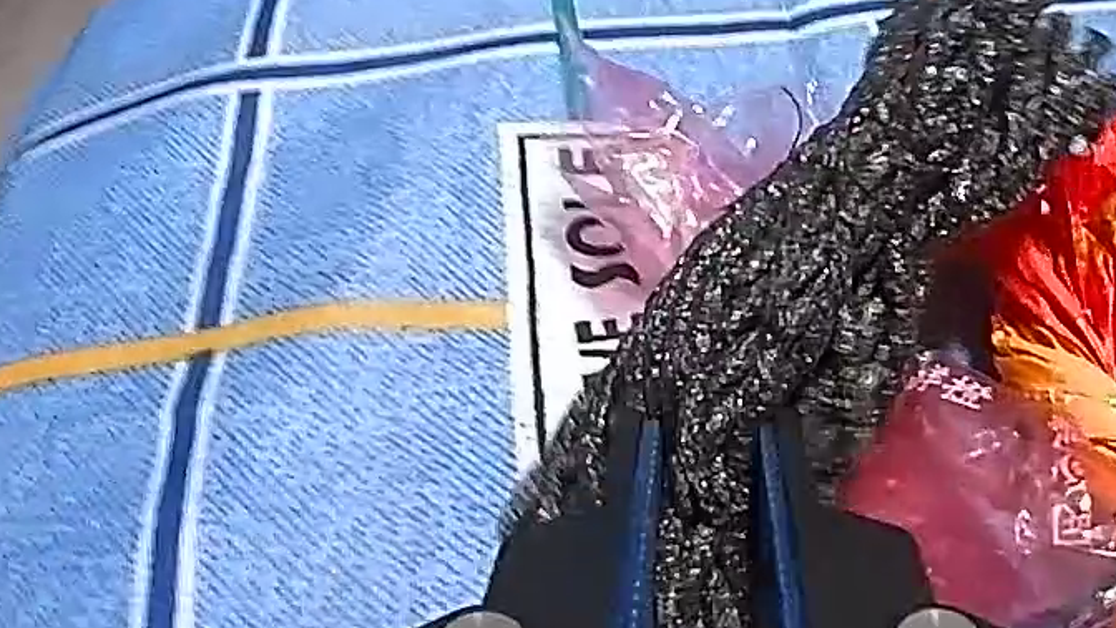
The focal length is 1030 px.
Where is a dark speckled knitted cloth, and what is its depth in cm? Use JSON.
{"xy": [796, 301], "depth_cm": 12.5}
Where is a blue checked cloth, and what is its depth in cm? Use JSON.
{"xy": [215, 444], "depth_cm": 15.8}
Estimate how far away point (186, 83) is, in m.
0.229
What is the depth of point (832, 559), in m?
0.091
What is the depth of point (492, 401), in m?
0.169
